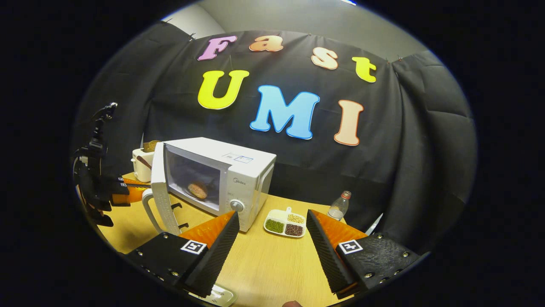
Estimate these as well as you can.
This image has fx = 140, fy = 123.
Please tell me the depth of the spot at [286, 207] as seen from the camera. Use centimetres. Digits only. 59.6
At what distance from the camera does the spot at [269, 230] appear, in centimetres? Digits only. 40.2
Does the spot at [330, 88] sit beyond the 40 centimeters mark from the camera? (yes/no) yes
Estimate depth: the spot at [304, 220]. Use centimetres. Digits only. 48.2
